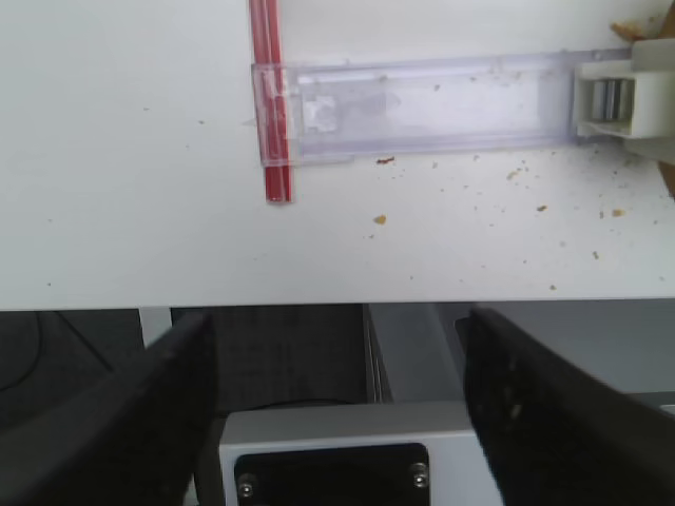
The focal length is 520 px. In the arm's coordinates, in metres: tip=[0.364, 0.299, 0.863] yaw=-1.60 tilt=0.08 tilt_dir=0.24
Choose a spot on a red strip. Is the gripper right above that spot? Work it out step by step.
Red strip: at (282, 179)
Where the gripper would land: (344, 224)
Error right in the picture ≈ -0.026 m
Error up in the picture ≈ 0.019 m
Picture right, in the arm's axes = (cos(yaw), sin(yaw)) = (cos(-1.60), sin(-1.60)) = (-0.029, -1.000)
Picture up, in the arm's axes = (-sin(yaw), cos(yaw)) = (1.000, -0.029)
Move = error right × picture right + error up × picture up = -0.026 × (-0.029, -1.000) + 0.019 × (1.000, -0.029) = (0.020, 0.025) m
New position = tip + move = (0.364, 0.299) + (0.020, 0.025) = (0.384, 0.324) m
Distance to move = √(0.020² + 0.025²) = 0.032 m
Lined up (within 0.02 m)? 0.032 ≥ 0.02, so no
